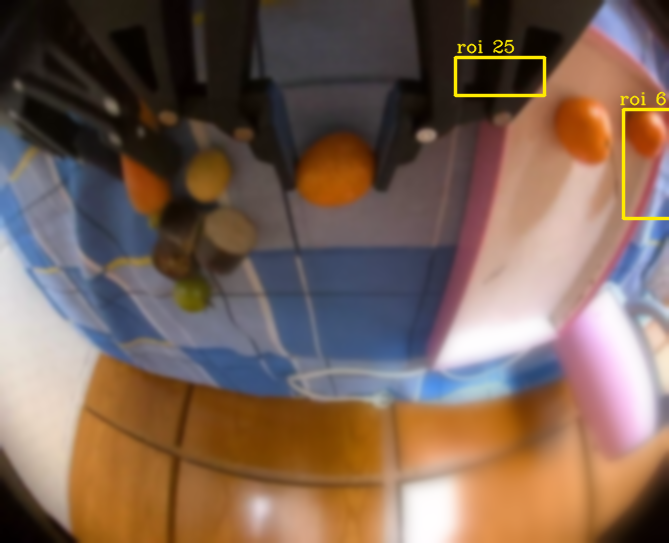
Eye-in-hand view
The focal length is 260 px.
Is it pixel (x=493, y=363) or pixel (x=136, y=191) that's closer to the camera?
pixel (x=136, y=191)
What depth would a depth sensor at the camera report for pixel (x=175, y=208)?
12.9 cm
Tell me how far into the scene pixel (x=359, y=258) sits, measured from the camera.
17.5 cm
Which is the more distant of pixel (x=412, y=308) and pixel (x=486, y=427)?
pixel (x=486, y=427)
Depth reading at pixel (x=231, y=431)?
34.1 cm
